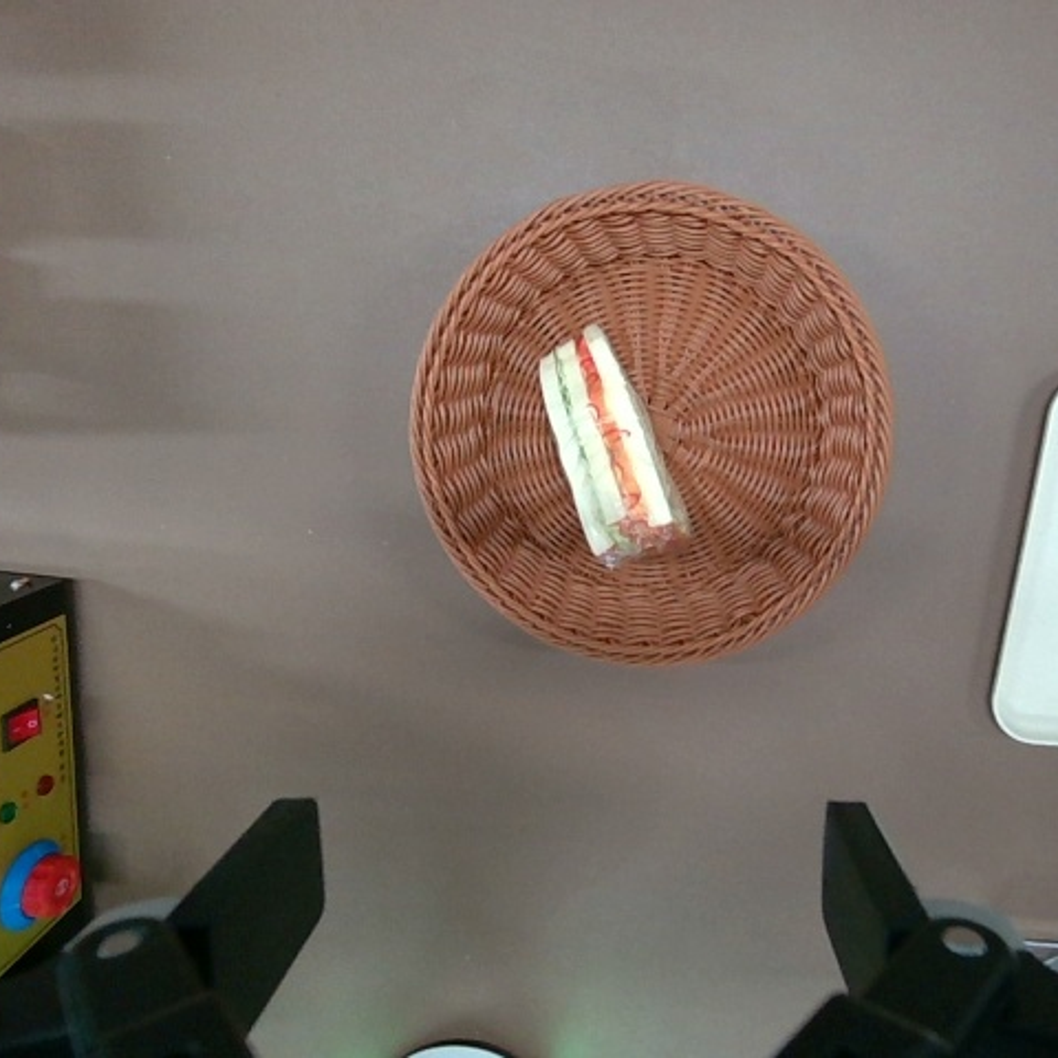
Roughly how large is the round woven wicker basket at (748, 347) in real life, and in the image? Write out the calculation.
True span: about 29.0 cm
Edges: (652, 184), (652, 662)
Span in the image = 662 - 184 = 478 px
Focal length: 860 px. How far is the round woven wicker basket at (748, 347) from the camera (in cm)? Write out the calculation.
Depth = focal length * true span / span in the image = 860 * 29.0 / 478 = 52.2 cm
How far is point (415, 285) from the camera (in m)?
0.556
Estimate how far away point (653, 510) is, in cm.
46.0
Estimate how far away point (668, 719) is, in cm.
62.2
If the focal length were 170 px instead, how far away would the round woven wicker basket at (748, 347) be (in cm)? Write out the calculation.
Depth = focal length * true span / span in the image = 170 * 29.0 / 478 = 10.3 cm
